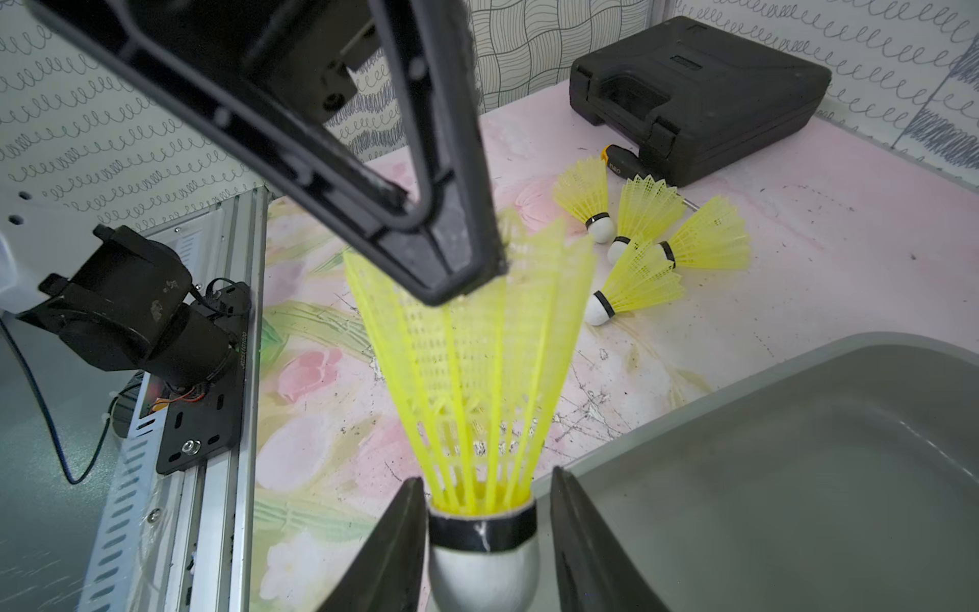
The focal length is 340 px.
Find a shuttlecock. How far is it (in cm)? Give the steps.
Position in the image: (583, 183)
Opposite edges: (560, 205), (607, 198)
Apparent size = √((607 − 560)² + (205 − 198)²) = 48 px
Physical size ≈ 4.8 cm
Distance from the camera = focal length × physical size ÷ apparent size = 340 × 4.8 ÷ 48 = 34.0 cm
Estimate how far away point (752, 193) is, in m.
0.37
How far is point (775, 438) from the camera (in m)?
0.24
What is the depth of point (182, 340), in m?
0.31
